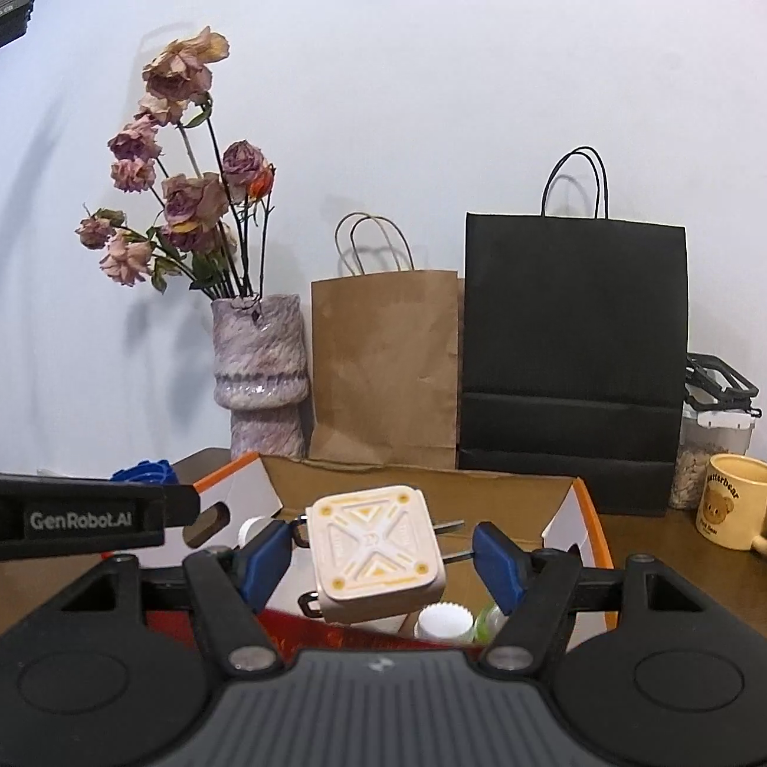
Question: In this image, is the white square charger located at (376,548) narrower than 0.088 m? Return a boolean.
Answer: True

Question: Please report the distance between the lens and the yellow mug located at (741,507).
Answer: Close to 32.8 cm.

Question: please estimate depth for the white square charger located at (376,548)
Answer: About 13.1 cm from the camera.

